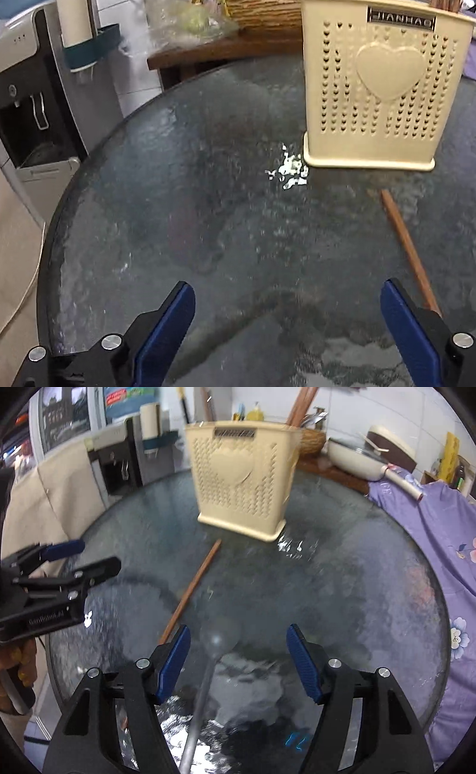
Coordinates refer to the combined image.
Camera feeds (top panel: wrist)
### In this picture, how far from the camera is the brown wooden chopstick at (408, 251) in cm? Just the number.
17.6

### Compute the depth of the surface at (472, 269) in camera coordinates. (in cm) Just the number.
15.7

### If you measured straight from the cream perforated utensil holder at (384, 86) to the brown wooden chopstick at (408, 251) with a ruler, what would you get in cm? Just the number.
13.0

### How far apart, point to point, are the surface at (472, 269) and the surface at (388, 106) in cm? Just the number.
14.9

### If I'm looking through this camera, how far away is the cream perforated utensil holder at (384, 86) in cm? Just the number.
19.7

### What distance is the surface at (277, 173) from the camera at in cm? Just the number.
27.0

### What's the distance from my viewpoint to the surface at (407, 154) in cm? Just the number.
23.7

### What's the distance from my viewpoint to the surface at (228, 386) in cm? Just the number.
14.0

